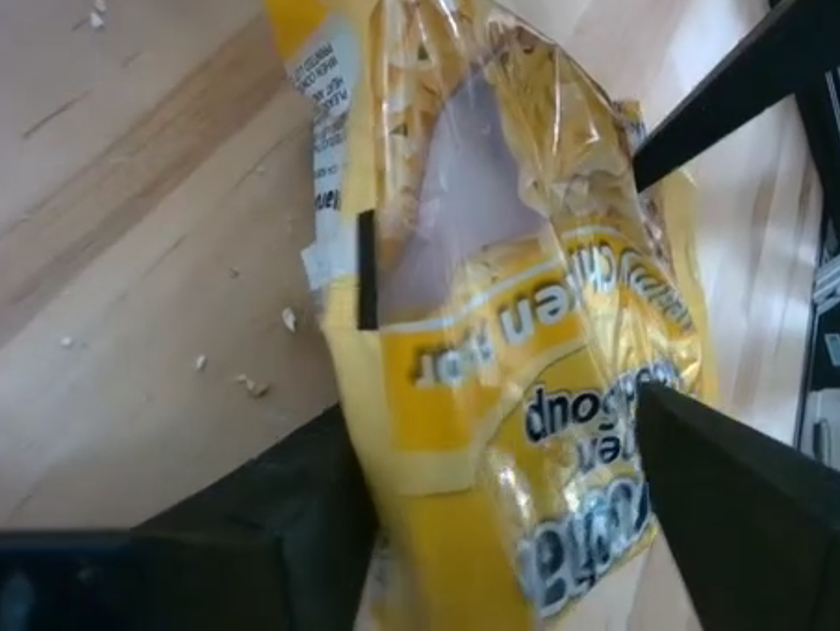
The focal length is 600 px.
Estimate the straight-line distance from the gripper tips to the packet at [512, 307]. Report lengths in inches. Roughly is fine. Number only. 1
